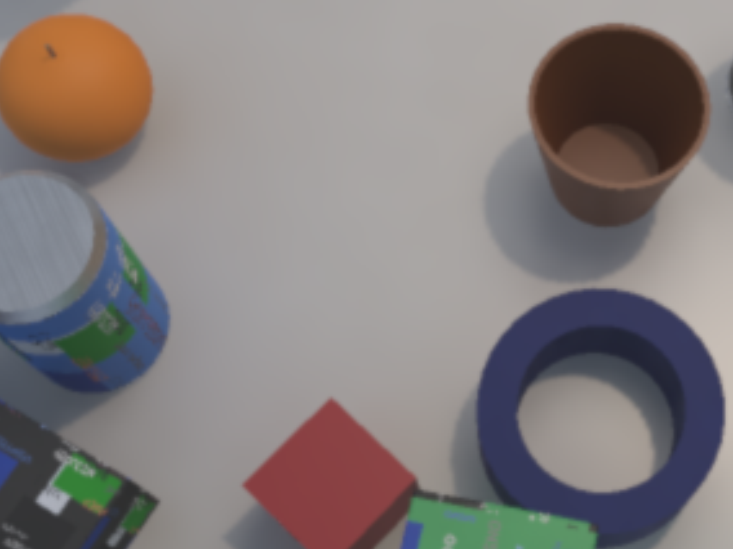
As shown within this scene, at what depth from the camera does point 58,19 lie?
0.677 meters

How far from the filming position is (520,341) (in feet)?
2.024

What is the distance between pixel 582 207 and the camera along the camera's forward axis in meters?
0.653

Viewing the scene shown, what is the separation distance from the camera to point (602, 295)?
0.620 meters

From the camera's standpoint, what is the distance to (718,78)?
0.702 metres
